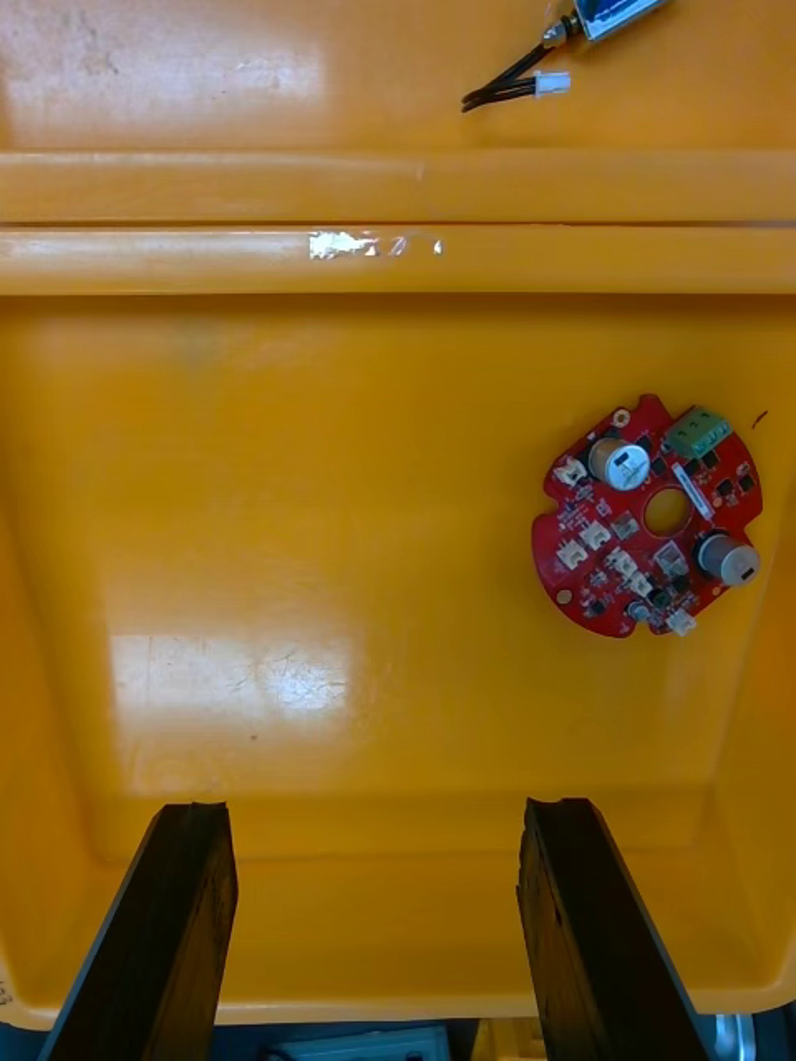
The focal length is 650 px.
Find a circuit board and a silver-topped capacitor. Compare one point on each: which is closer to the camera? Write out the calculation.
Circuit board: pixel (597, 557), depth ≈ 24.2 cm
Silver-topped capacitor: pixel (612, 461), depth ≈ 21.6 cm
Compare the depths: 21.6 < 24.2
Answer: silver-topped capacitor
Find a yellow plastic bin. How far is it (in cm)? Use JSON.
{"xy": [282, 395], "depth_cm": 23.0}
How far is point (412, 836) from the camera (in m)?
0.32
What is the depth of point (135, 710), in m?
0.28
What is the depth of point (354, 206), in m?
0.15
